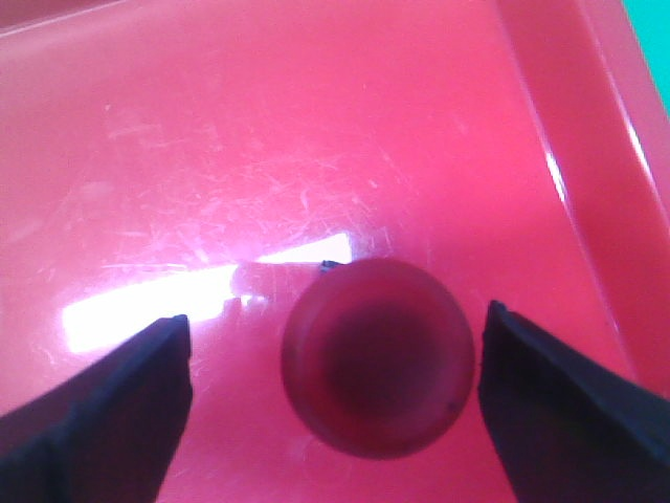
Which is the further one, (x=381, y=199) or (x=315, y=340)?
(x=381, y=199)

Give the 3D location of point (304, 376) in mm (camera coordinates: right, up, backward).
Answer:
(-7, -31, -108)

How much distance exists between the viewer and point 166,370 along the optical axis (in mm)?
99

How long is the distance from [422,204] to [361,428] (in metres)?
0.089

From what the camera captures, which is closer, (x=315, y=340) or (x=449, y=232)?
(x=315, y=340)

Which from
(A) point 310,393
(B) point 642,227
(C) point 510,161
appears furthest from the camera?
(C) point 510,161

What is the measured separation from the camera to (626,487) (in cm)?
6.7

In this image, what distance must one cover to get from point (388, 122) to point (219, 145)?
5.9 centimetres

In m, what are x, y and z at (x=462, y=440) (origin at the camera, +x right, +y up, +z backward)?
(0.041, -0.069, -0.167)

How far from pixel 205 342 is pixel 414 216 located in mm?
80

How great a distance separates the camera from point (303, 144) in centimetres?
17.6

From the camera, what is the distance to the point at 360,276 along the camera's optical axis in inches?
4.48

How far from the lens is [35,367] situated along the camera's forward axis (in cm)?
16.1

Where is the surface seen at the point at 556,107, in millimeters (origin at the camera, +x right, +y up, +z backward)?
(75, 41, -175)

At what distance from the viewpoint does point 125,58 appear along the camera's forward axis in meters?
0.175

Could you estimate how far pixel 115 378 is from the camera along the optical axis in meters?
0.081

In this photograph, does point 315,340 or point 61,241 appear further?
point 61,241

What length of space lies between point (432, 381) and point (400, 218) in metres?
0.076

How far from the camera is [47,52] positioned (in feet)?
0.568

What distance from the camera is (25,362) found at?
16.1 cm

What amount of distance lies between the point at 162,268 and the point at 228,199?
0.101 feet

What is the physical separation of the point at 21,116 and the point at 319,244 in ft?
0.349

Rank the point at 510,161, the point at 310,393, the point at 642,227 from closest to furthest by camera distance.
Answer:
the point at 310,393
the point at 642,227
the point at 510,161
